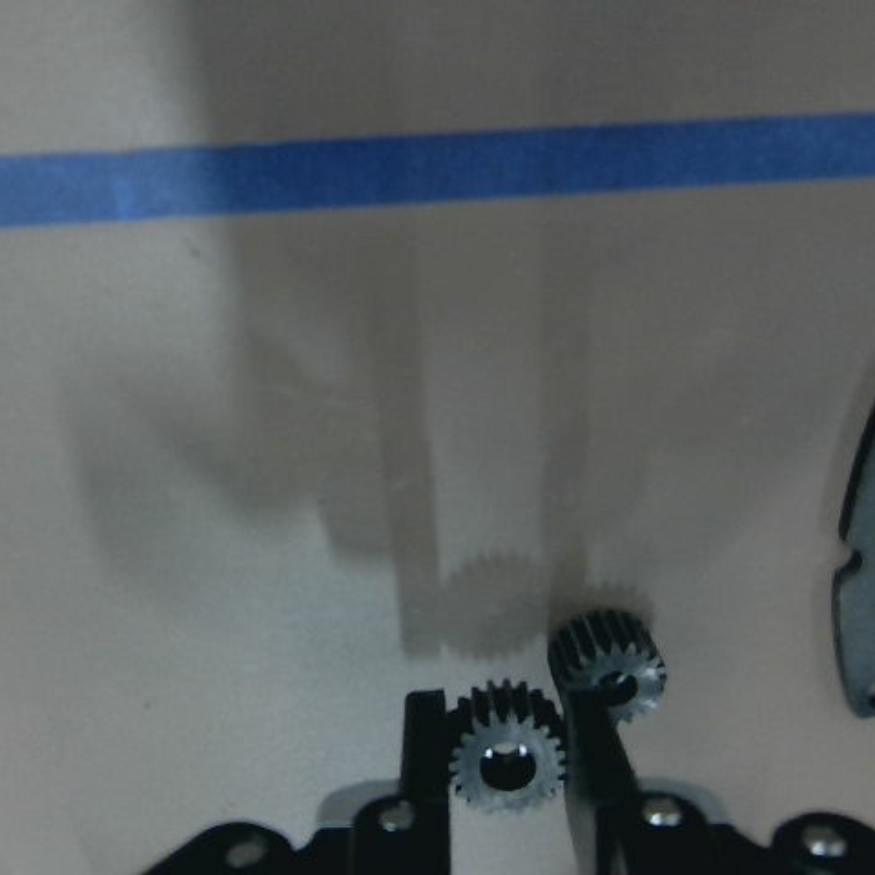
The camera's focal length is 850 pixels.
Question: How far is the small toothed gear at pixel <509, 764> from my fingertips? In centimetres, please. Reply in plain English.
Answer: 0.5 cm in a straight line.

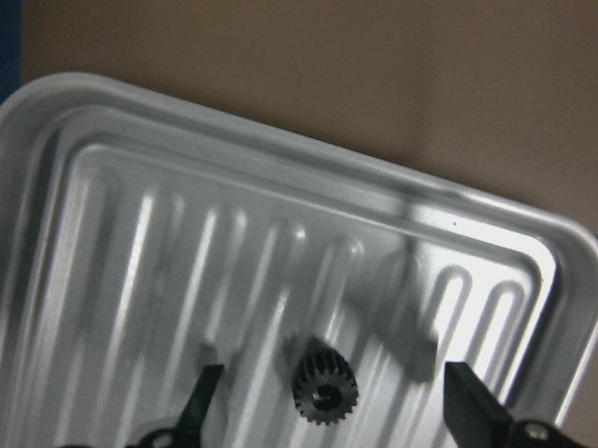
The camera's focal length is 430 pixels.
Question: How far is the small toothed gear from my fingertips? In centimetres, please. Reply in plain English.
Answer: 2.0 cm in a straight line.

